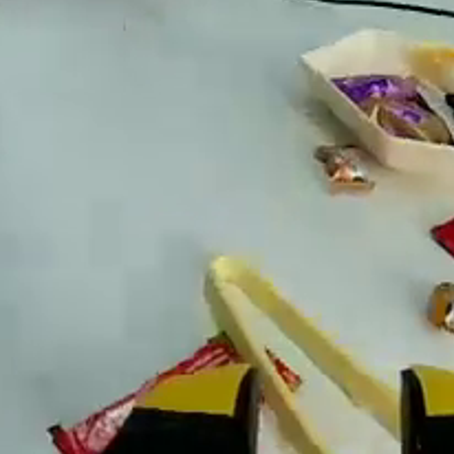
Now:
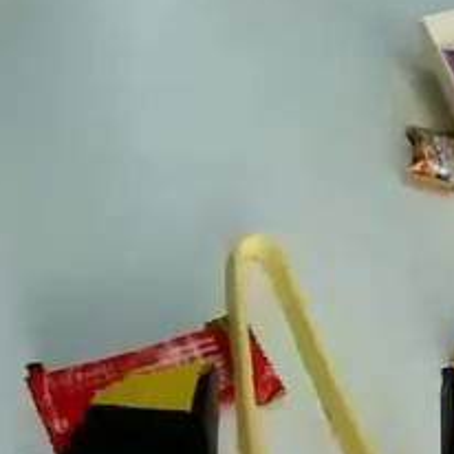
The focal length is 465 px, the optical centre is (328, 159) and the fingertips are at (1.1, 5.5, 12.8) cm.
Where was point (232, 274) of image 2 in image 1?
[216, 294]
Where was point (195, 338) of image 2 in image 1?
[203, 353]
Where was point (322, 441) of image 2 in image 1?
[352, 412]
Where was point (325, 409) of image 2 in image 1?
[339, 385]
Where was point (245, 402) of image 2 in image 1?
[280, 393]
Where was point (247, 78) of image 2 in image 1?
[159, 137]
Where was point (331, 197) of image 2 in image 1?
[270, 216]
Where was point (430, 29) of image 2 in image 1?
[311, 64]
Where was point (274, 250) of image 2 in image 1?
[245, 269]
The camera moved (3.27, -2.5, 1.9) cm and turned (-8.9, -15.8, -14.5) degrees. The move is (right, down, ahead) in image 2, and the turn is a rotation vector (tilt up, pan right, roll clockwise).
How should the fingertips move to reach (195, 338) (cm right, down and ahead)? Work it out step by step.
Match in image 1: (203, 353)
Lens distortion: significant, but it mostly cancels in the depth
Corrected for the turn = (203, 353) rotated by (8.9, 15.8, 14.5) degrees = (304, 248)
Disparity in x = 304 − 195 = 109 px
Pixels from centre = 304 − 328 = -24 px
Depth = (focal length × move right − pixels from centre × move ahead) / disparity = (465 × 3.27 − (-24) × 1.9) / 109 = (1520.55 − (-45.6)) / 109 = 1566.15 / 109 = 14.4 cm
Right of the camera ≈ -4.5 cm
Down from the camera ≈ 6.0 cm
Offset = (right, down, depth) − fingertips = (-4.5, 6.0, 14.4) − (1.1, 5.5, 12.8) = (-5.6, 0.5, 1.6) cm
Between the fingers? no
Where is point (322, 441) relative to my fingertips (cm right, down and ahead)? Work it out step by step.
Match in image 1: (352, 412)
Lens distortion: significant, but it mostly cancels in the depth
Corrected for the turn = (352, 412) rotated by (8.9, 15.8, 14.5) degrees = (423, 346)
Disparity in x = 423 − 322 = 101 px
Pixels from centre = 423 − 328 = 95 px
Depth = (focal length × move right − pixels from centre × move ahead) / disparity = (465 × 3.27 − 95 × 1.9) / 101 = (1520.55 − 180.5) / 101 = 1340.05 / 101 = 13.3 cm
Right of the camera ≈ -0.2 cm
Down from the camera ≈ 9.3 cm
Offset = (right, down, depth) − fingertips = (-0.2, 9.3, 13.3) − (1.1, 5.5, 12.8) = (-1.3, 3.8, 0.5) cm
Between the fingers? no
